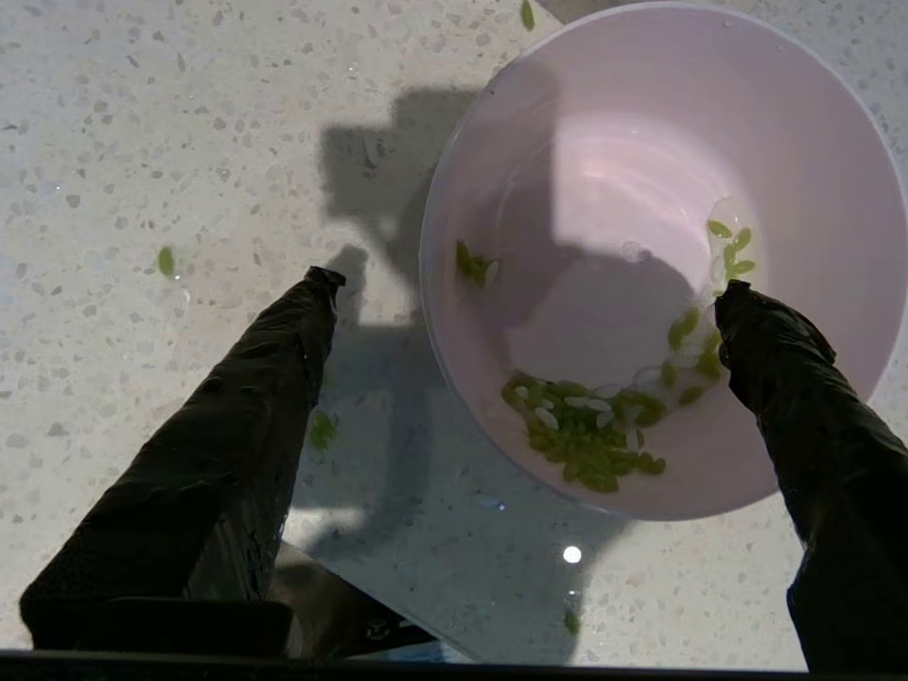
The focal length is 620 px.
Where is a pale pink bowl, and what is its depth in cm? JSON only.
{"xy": [659, 143], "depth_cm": 19.0}
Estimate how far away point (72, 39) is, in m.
0.17
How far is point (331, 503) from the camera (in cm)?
18.9
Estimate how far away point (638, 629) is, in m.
0.21
